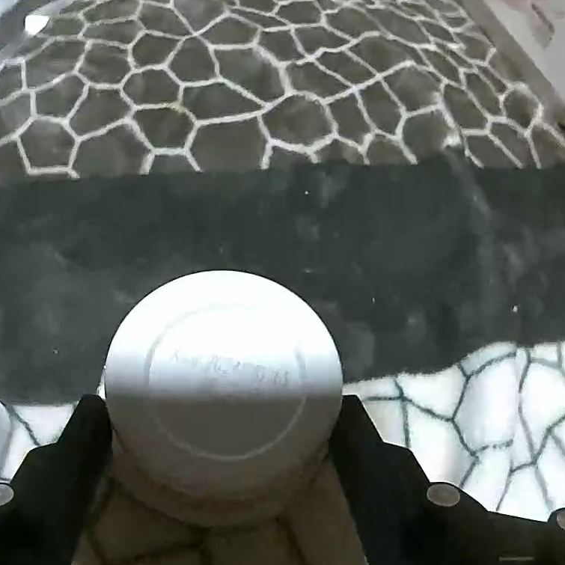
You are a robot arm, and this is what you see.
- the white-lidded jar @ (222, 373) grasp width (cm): 6
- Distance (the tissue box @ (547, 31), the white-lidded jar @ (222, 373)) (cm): 28
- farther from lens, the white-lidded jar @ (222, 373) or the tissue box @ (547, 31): tissue box
